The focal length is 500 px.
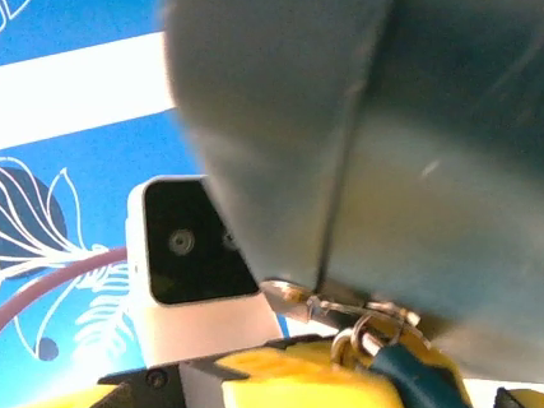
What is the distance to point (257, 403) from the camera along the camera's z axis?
0.312 ft

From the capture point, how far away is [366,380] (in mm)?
91

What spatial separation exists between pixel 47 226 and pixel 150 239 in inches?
25.31

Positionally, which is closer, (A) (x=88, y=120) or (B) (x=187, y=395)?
(B) (x=187, y=395)

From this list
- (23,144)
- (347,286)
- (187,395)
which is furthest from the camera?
(23,144)

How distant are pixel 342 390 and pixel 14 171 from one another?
2.457 feet

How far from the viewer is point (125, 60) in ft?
2.408

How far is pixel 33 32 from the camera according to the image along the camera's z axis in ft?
2.387

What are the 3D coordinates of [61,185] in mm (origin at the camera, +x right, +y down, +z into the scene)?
(-299, -26, 735)

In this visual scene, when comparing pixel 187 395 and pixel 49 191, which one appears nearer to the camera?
pixel 187 395

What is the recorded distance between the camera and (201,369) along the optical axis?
0.389 ft

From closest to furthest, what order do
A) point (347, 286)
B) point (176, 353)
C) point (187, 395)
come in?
point (347, 286) → point (187, 395) → point (176, 353)

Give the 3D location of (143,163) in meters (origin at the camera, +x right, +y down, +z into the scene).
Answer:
(-0.184, -0.057, 0.739)

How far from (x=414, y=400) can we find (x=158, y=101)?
70.1 centimetres

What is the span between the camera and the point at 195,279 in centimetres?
16.5

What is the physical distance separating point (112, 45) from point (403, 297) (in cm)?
72.9

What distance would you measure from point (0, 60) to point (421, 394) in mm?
792

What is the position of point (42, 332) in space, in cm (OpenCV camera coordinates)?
(-33.4, 18.7, 74.0)

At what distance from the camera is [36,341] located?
29.11 inches

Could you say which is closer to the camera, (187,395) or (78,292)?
(187,395)

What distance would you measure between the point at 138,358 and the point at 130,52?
44.5 centimetres

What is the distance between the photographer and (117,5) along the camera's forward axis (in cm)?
73.1

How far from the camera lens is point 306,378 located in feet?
0.319
